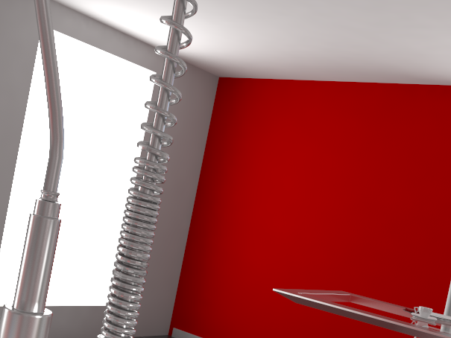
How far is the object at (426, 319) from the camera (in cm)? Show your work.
Edge pixels: (411, 315), (437, 320)
Real size ≈ 13.0 cm
Size in the image = √((437 − 411)² + (320 − 315)²) = 26 px
Focal length ≈ 660 px
Depth = focal length × real size ÷ size in the image = 660 × 13.0 ÷ 26 = 330.0 cm
